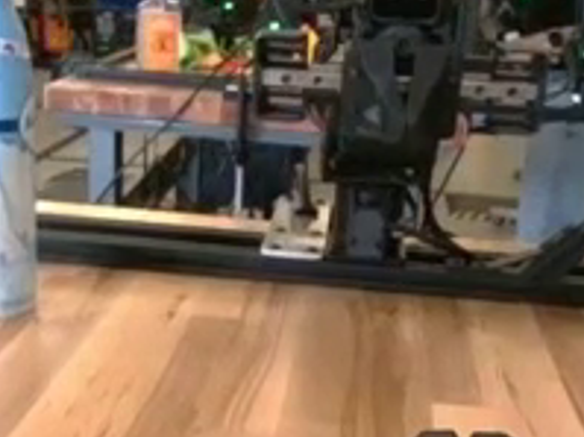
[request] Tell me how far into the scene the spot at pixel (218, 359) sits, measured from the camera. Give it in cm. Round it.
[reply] 61
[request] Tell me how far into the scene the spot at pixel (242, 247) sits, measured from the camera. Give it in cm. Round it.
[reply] 82
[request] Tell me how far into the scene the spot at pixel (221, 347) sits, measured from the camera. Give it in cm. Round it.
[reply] 63
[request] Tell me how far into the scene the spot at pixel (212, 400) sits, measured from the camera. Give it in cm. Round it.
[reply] 55
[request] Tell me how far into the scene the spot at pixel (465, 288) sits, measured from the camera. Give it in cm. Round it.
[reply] 76
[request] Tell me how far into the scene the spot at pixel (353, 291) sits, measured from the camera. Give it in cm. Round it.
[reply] 76
